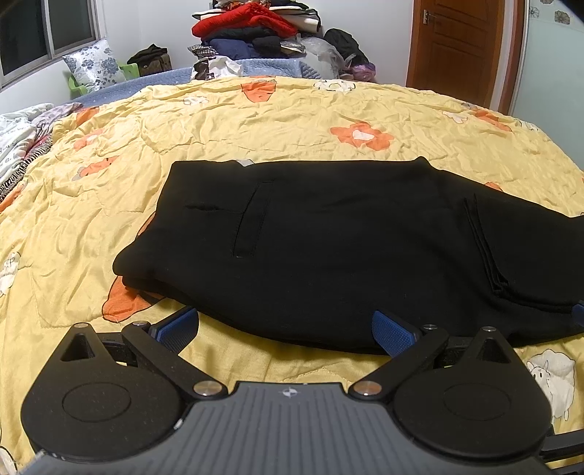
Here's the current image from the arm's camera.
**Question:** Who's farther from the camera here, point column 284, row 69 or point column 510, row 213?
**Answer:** In terms of distance to the camera, between point column 284, row 69 and point column 510, row 213 the larger belongs to point column 284, row 69.

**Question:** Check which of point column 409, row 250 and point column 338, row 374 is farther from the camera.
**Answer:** Of point column 409, row 250 and point column 338, row 374, the one farther from the camera is point column 409, row 250.

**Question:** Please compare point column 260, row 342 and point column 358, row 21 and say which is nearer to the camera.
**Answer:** Looking at point column 260, row 342 and point column 358, row 21, the camera sits closer to point column 260, row 342.

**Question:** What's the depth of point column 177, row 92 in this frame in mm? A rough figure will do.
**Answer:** The camera's distance to point column 177, row 92 comes out to 594 mm.

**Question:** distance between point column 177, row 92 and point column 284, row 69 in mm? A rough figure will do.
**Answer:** Point column 177, row 92 and point column 284, row 69 sit about 466 mm from each other.

